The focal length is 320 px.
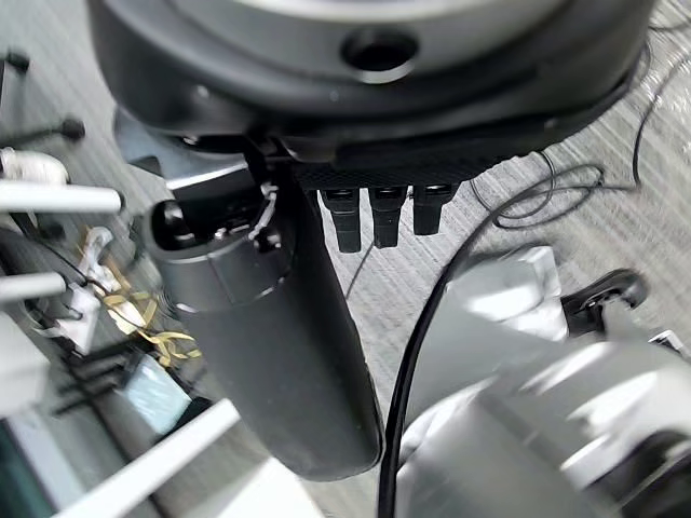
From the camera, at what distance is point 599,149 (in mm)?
541

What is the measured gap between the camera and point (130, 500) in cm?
56.6

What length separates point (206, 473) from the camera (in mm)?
939

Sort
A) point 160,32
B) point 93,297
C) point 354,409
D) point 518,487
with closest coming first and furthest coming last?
1. point 160,32
2. point 354,409
3. point 518,487
4. point 93,297

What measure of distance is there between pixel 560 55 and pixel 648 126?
68.6 centimetres

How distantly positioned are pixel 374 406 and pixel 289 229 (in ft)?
0.225

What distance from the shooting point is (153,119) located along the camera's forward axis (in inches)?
2.00

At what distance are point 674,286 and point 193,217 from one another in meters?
0.759

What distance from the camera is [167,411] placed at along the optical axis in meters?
0.910

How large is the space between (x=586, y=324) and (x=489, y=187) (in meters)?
0.284

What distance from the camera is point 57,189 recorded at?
0.792 meters

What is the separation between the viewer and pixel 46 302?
1.011 meters

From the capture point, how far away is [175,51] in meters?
0.041

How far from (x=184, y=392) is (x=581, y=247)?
98.4cm

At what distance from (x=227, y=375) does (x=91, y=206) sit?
103.3 cm

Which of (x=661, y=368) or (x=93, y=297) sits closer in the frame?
(x=661, y=368)

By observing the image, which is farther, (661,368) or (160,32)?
(661,368)

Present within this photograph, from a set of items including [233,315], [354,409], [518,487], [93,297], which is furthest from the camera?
[93,297]

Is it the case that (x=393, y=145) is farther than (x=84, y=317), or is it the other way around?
(x=84, y=317)

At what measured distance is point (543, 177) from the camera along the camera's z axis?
0.574 metres

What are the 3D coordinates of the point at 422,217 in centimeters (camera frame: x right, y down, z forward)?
(3.4, -2.3, 13.9)

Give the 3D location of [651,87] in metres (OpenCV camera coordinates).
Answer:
(0.484, -0.290, 0.503)

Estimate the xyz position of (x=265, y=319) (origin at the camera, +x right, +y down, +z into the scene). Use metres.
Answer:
(-0.017, 0.011, 0.070)
